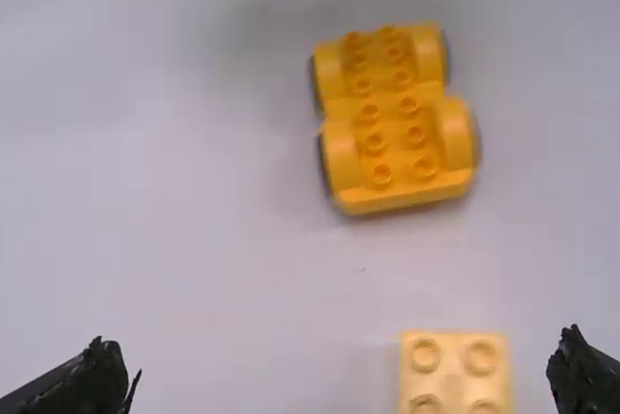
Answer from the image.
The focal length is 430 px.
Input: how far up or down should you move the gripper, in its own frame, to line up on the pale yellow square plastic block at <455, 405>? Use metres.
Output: down: 0.030 meters
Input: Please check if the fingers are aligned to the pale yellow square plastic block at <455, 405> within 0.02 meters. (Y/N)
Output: N
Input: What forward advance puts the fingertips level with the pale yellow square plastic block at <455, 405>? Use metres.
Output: approx. 0.014 meters
